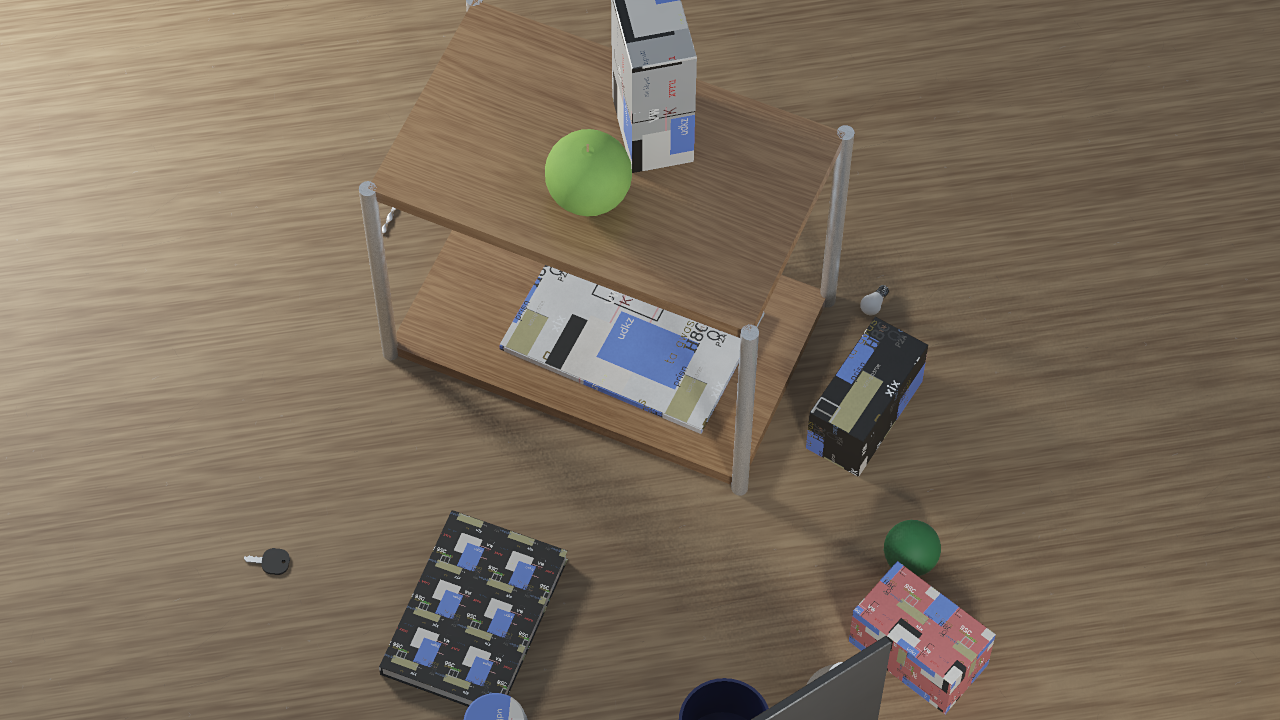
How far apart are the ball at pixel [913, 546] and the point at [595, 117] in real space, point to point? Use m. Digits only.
0.52
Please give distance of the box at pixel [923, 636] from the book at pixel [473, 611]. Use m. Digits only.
0.44
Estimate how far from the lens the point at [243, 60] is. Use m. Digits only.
3.39
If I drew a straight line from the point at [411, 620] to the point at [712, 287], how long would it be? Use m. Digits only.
0.46
